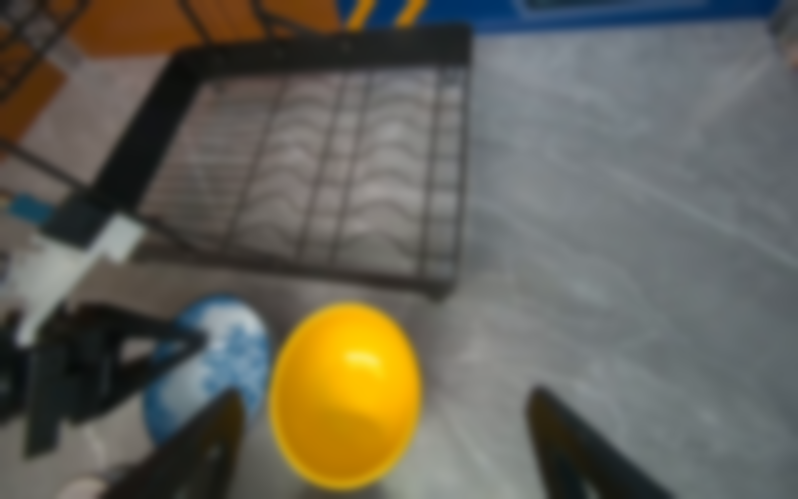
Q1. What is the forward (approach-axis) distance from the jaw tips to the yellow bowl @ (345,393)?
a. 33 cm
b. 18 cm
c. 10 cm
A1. c

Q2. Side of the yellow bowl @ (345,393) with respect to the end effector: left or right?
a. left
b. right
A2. a

